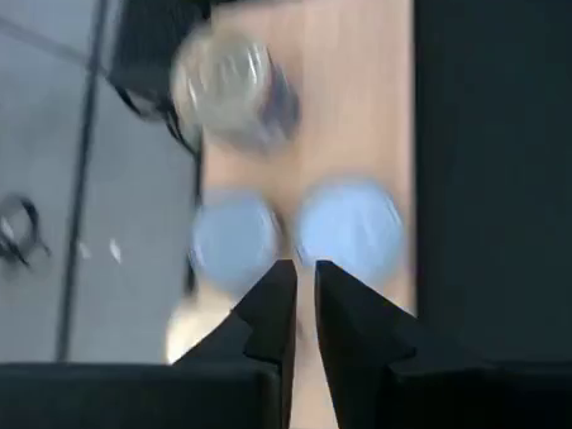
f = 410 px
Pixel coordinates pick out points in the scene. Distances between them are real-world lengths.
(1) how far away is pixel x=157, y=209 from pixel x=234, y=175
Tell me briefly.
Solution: The distance of pixel x=234, y=175 from pixel x=157, y=209 is about 115.3 cm.
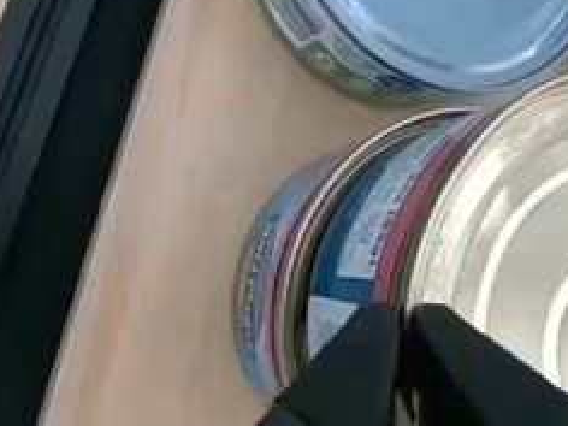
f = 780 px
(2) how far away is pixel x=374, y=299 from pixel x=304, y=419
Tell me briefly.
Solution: The distance of pixel x=304, y=419 from pixel x=374, y=299 is about 4.9 cm.
